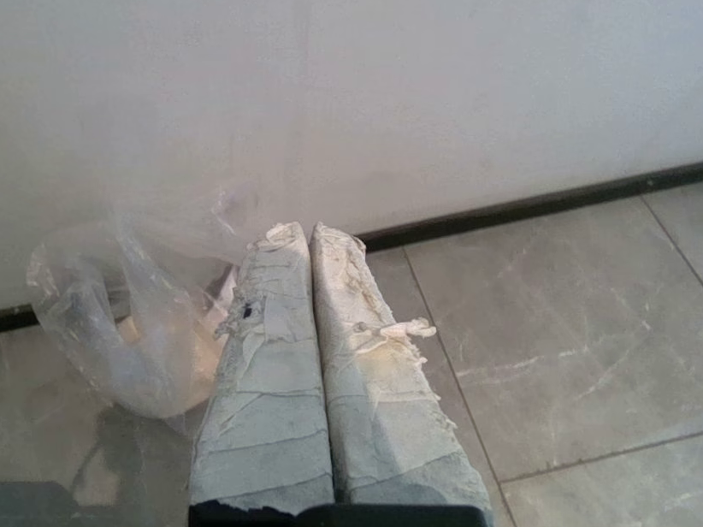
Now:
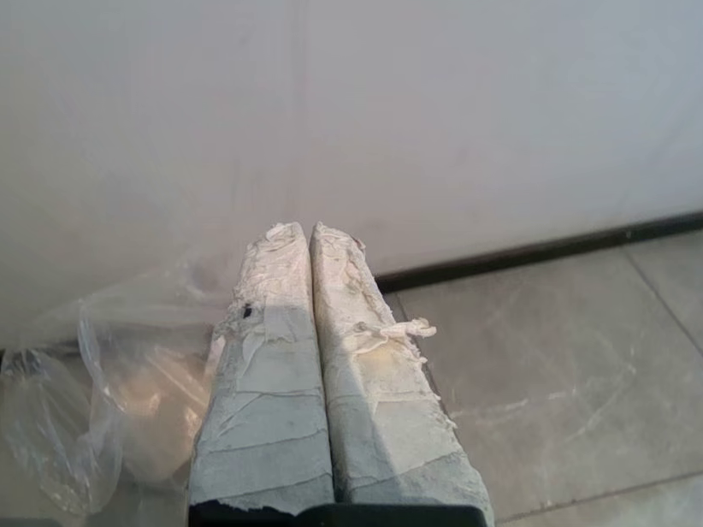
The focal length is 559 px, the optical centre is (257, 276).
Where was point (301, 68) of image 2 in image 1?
[306, 8]
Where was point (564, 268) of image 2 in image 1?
[580, 218]
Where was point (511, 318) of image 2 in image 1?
[522, 273]
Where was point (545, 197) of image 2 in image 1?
[565, 145]
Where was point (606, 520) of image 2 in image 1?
[613, 479]
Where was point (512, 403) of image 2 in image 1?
[521, 361]
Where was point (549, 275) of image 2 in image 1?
[564, 227]
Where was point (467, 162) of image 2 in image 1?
[485, 109]
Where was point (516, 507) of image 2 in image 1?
[522, 467]
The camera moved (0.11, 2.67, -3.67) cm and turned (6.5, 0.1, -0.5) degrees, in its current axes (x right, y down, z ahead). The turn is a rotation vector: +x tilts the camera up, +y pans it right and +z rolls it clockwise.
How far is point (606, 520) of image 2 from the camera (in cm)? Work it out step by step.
Match in image 1: (613, 479)
Lens distortion: small
Without the rotation = (613, 479) rotated by (-6.5, -0.1, 0.5) degrees = (627, 557)
Parallax in y = 557 - 520 = 37 px
Pixels from centre = 557 - 276 = 281 px
Depth = (focal length × move down - pixels from centre × move ahead) / parallax = (559 × 2.67 - 281 × (-3.67)) / 37 = (1492.53 - (-1031.27)) / 37 = 2523.8 / 37 = 68.2 cm
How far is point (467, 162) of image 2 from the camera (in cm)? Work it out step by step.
Match in image 1: (485, 109)
Lens distortion: small
Without the rotation = (485, 109) rotated by (-6.5, -0.1, 0.5) degrees = (479, 178)
Parallax in y = 178 - 162 = 16 px
Pixels from centre = 178 - 276 = -98 px
Depth = (focal length × move down - pixels from centre × move ahead) / parallax = (559 × 2.67 - (-98) × (-3.67)) / 16 = (1492.53 - 359.66) / 16 = 1132.87 / 16 = 70.8 cm
